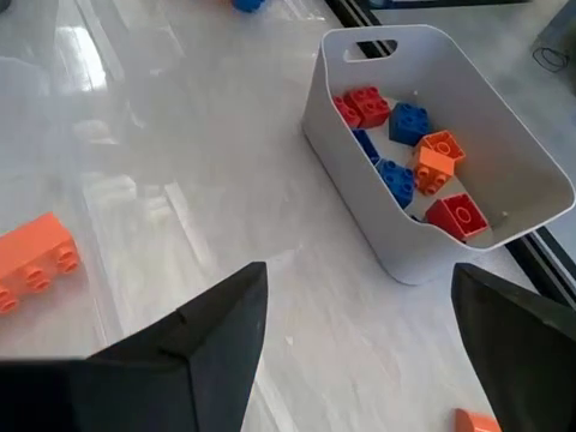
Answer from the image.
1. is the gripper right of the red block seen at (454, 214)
No
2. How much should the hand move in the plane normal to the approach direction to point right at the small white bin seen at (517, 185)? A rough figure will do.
15 centimetres to the right; 3 centimetres down
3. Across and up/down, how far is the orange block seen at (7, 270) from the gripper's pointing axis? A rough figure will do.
16 centimetres to the left; 3 centimetres down
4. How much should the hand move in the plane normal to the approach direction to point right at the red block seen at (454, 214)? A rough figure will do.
9 centimetres to the right; 4 centimetres down
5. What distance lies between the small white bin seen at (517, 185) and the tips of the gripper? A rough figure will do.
27 centimetres
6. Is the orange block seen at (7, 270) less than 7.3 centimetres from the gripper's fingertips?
No
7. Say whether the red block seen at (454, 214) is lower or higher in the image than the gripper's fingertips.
Higher
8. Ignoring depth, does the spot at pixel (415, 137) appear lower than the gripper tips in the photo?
No
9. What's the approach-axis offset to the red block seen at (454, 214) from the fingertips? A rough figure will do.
17 centimetres
